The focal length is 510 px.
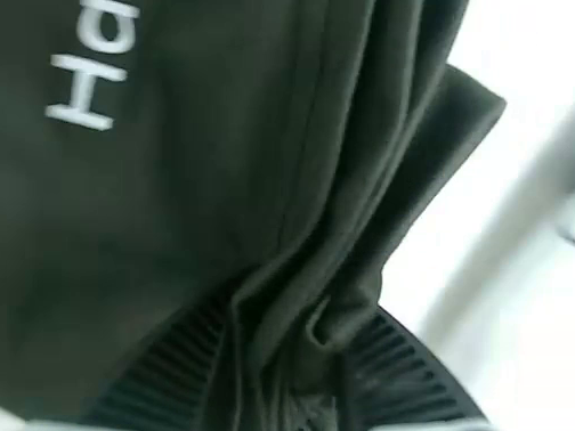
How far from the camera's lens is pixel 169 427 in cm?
8.4

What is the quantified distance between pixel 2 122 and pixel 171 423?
10.9 cm

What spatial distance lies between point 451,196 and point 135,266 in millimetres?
103

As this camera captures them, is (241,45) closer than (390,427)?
No

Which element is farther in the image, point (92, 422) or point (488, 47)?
point (488, 47)

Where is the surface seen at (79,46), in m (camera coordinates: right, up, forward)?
(-0.057, 0.047, 0.146)

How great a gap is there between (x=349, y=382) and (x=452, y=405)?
18 millimetres

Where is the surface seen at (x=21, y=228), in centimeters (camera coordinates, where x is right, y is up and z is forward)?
(-8.0, -0.4, 15.9)

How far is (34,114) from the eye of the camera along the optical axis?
151 millimetres

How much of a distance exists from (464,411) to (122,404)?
57 millimetres

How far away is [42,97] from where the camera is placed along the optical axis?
0.491 ft

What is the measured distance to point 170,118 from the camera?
0.15 meters

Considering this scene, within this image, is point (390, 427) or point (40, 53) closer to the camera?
point (390, 427)

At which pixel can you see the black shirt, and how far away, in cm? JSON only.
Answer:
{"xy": [162, 112], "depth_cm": 15.0}

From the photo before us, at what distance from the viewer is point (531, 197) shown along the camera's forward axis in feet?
0.54

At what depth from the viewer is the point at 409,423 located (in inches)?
3.23

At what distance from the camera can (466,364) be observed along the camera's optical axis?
0.17 m

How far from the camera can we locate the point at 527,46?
0.487 ft
